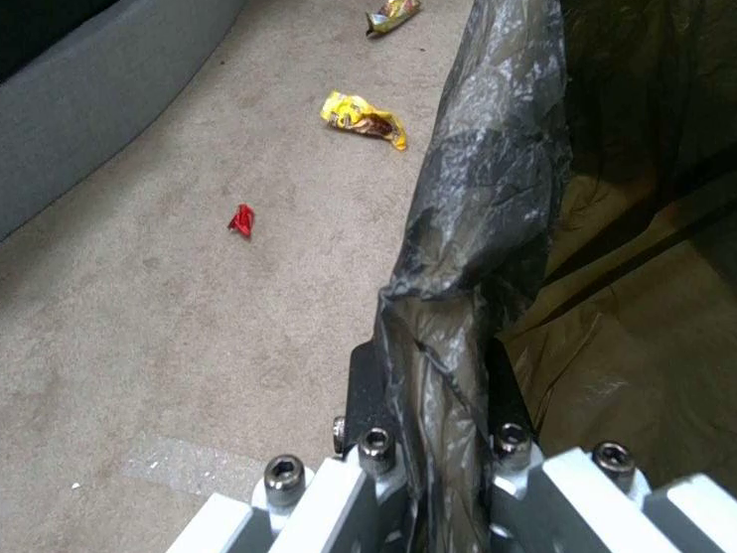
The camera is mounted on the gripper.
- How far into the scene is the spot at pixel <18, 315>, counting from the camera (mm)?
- Somewhere near 663 mm.
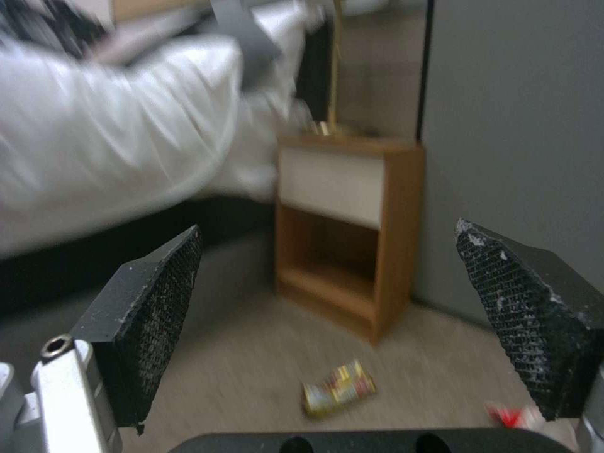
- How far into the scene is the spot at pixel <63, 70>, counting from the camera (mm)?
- Somewhere near 549 mm.
